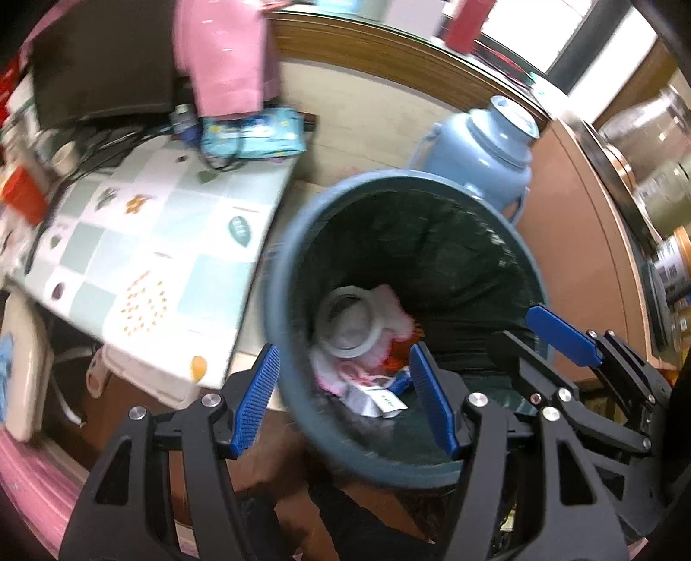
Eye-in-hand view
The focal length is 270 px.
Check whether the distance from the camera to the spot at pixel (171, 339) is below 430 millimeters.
yes

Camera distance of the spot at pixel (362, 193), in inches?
I'd say 8.6 inches.

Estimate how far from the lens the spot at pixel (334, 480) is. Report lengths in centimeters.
The spot at pixel (334, 480) sits about 81.1 centimeters away.

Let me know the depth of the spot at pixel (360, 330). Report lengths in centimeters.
Its depth is about 37.0 centimeters.

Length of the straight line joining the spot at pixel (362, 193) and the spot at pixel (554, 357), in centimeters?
~30.4 centimeters

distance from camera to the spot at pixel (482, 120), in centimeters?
Maybe 25.1 centimeters.

